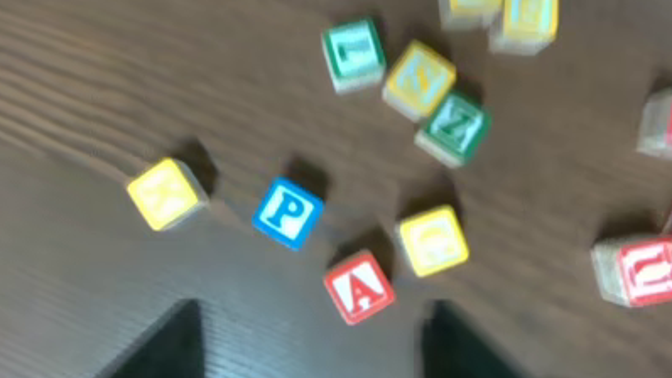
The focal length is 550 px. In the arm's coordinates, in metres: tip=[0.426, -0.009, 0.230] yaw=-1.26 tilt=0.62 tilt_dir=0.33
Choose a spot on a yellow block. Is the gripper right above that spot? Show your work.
Yellow block: pixel (431, 235)
Spot straight below the gripper: (314, 256)
Offset right in the picture ≈ 0.064 m
Offset up in the picture ≈ 0.013 m
Picture right, in the arm's axes = (cos(yaw), sin(yaw)) = (cos(-1.26), sin(-1.26)) = (0.306, -0.952)
Picture up, in the arm's axes = (-sin(yaw), cos(yaw)) = (0.952, 0.306)
Move = offset right × picture right + offset up × picture up = 0.064 × (0.306, -0.952) + 0.013 × (0.952, 0.306) = (0.032, -0.057) m
Target = tip + move = (0.426, -0.009) + (0.032, -0.057) = (0.458, -0.066) m
Distance to move = √(0.032² + (-0.057)²) = 0.065 m
Lined up (within 0.02 m)? 0.065 ≥ 0.02, so no
